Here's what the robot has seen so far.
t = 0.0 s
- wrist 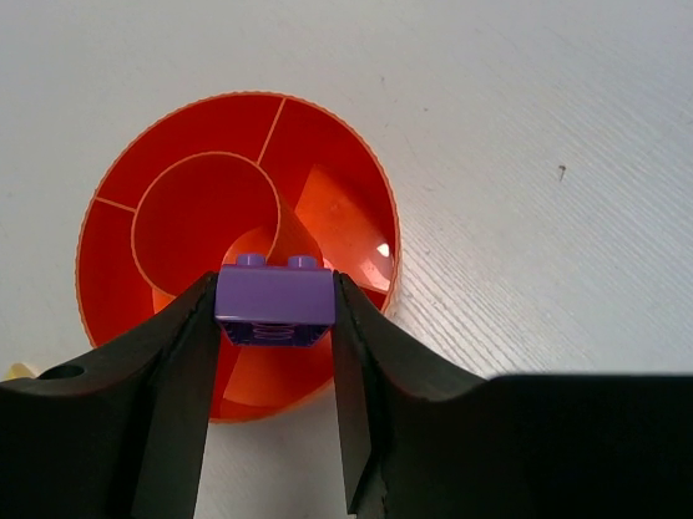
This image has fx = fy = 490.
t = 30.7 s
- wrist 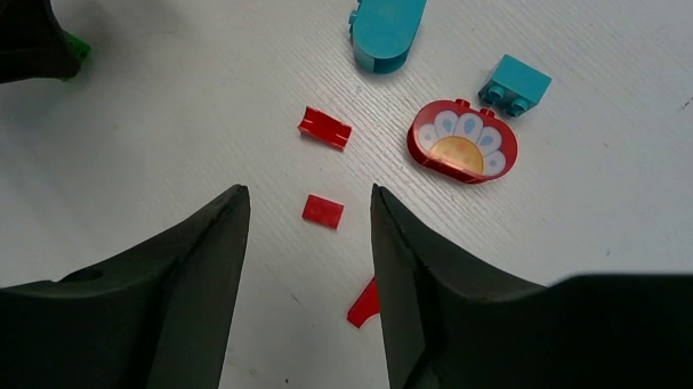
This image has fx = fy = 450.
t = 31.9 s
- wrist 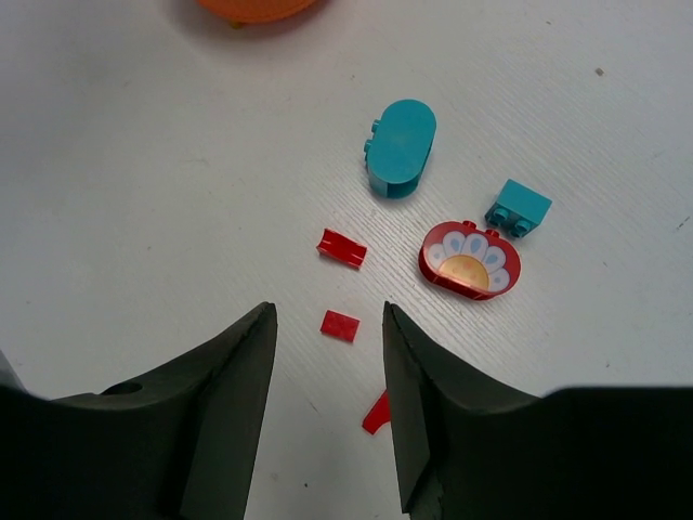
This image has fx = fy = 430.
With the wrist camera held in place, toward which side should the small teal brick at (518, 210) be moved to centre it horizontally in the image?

left

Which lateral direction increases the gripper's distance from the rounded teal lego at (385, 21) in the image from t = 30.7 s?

left

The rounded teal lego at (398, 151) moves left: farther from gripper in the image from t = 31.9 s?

no

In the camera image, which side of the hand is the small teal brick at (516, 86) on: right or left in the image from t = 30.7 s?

right

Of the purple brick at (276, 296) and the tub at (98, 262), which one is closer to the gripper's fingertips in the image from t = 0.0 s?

the purple brick

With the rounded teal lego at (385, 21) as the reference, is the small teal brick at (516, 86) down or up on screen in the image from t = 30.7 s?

down

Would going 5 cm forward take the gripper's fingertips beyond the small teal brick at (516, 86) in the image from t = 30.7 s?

no

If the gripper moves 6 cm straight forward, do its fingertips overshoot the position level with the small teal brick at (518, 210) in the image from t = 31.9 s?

no

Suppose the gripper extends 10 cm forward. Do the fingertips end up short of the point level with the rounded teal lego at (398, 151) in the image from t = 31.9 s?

yes

